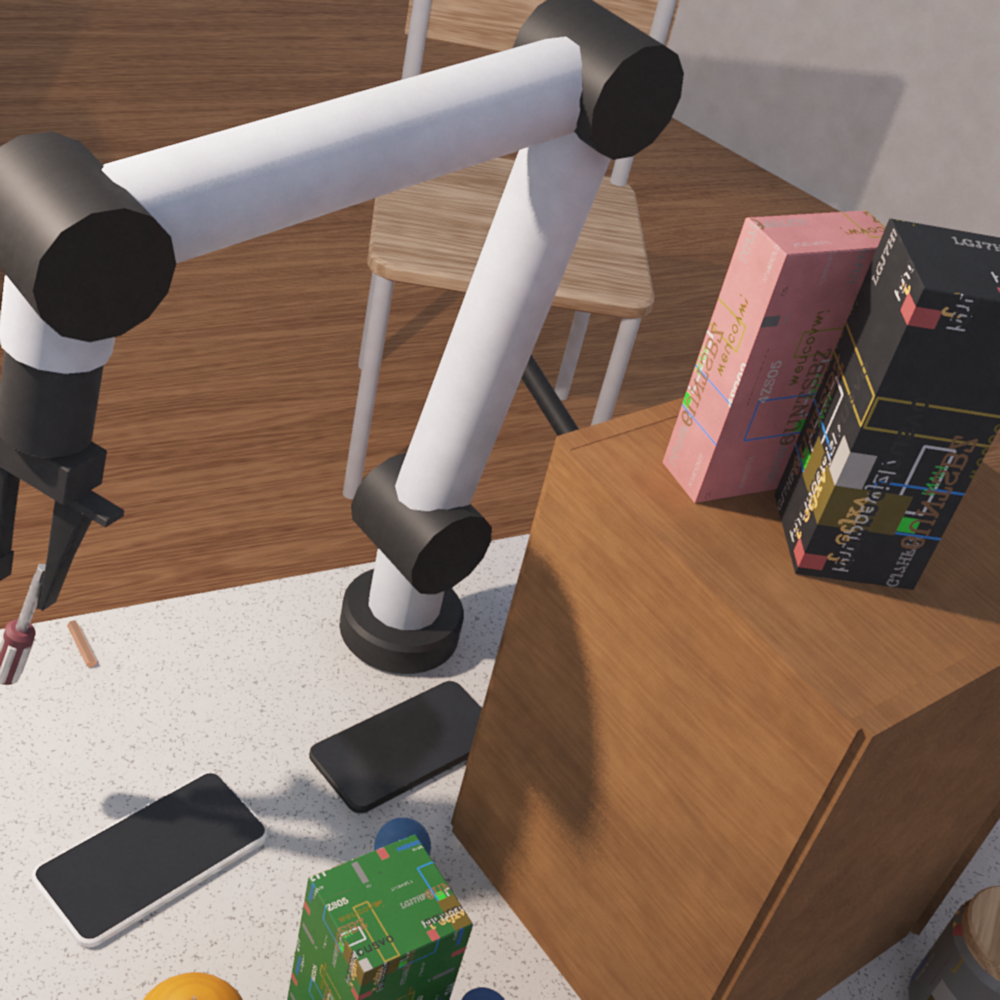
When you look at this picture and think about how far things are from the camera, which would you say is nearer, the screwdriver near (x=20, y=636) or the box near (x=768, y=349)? Measured from the camera, the closer of the screwdriver near (x=20, y=636) and the box near (x=768, y=349) is the box.
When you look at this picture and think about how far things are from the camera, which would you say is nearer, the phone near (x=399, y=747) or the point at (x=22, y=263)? Measured from the camera, the closer of the phone near (x=399, y=747) and the point at (x=22, y=263) is the point at (x=22, y=263).
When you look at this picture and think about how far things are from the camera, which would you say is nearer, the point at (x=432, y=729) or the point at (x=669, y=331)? Measured from the camera, the closer of the point at (x=432, y=729) and the point at (x=669, y=331) is the point at (x=432, y=729).
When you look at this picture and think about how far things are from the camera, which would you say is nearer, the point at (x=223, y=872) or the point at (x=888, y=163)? Measured from the camera, the closer of the point at (x=223, y=872) and the point at (x=888, y=163) is the point at (x=223, y=872).
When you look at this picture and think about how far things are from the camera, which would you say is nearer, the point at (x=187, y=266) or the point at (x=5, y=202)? Measured from the camera, the closer of the point at (x=187, y=266) and the point at (x=5, y=202) is the point at (x=5, y=202).
